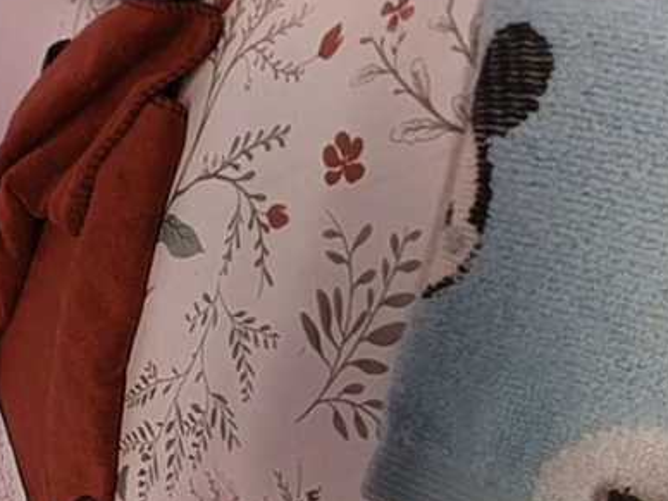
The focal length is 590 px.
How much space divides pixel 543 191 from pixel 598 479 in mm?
57

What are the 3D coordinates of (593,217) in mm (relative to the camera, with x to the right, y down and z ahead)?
(48, -6, 102)

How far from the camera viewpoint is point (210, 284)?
207 mm

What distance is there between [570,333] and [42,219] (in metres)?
0.315

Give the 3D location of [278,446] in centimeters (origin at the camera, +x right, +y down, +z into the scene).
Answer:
(-1.8, 6.1, 17.6)

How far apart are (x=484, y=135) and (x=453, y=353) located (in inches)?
1.83

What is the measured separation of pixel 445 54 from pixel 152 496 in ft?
0.685

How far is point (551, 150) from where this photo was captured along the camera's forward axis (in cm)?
10.8

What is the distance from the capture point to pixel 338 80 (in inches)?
6.66

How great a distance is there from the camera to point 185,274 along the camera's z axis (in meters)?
0.220

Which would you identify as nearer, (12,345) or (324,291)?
(324,291)

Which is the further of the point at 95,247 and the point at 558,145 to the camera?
the point at 95,247

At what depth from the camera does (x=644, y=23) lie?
95 mm

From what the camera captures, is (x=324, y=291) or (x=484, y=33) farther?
(x=324, y=291)

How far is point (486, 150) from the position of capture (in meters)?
0.118

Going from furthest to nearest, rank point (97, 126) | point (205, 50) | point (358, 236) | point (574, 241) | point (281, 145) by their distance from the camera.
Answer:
1. point (97, 126)
2. point (205, 50)
3. point (281, 145)
4. point (358, 236)
5. point (574, 241)

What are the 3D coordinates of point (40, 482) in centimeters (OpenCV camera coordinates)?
(-19.0, 15.0, 32.7)

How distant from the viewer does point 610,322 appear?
0.323ft

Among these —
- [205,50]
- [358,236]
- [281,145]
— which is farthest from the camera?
[205,50]

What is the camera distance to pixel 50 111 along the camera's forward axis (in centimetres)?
27.2

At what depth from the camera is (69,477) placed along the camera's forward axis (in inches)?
10.40

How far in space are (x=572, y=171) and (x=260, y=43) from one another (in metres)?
0.131

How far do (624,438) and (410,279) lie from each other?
67mm
